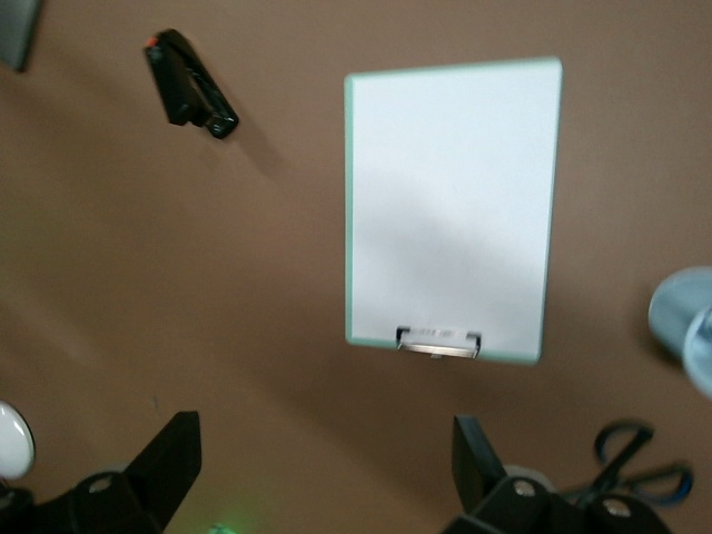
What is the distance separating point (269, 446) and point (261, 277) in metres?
0.24

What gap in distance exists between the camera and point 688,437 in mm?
433

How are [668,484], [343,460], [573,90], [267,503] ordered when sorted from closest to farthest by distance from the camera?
[573,90] < [668,484] < [343,460] < [267,503]

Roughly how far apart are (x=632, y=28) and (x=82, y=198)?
2.293 feet

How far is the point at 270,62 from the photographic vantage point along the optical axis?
1.646ft

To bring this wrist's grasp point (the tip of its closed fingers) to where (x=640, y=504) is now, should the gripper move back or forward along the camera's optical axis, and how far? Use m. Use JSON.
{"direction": "back", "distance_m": 0.067}

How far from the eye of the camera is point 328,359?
541 mm

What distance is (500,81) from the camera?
43.2 centimetres

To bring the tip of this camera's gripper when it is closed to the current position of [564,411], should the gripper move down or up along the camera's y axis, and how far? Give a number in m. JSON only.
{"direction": "down", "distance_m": 0.095}

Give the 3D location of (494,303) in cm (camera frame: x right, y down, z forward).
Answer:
(14.7, 3.7, 46.7)

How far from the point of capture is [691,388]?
425mm

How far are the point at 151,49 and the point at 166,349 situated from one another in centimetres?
39.1

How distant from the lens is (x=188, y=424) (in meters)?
0.14

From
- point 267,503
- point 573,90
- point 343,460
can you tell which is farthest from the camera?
point 267,503

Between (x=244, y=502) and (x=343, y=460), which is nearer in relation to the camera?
(x=343, y=460)

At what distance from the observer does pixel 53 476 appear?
731 mm

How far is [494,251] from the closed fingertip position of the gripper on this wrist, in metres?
0.34

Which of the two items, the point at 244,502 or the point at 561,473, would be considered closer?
the point at 561,473

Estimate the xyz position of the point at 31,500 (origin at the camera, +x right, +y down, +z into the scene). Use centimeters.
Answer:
(-8.4, 6.0, 11.0)

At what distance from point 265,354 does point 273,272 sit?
4.41 inches

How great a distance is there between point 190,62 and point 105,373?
47.3 centimetres

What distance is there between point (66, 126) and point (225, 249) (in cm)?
30.3

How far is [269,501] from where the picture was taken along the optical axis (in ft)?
1.98

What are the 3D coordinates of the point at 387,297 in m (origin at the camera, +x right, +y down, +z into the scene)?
(0.034, 0.033, 0.503)

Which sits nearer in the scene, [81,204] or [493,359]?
[493,359]

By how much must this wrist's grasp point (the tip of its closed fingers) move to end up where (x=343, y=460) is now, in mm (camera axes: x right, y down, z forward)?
(-9, 189, 394)

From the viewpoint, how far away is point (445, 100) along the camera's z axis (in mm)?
451
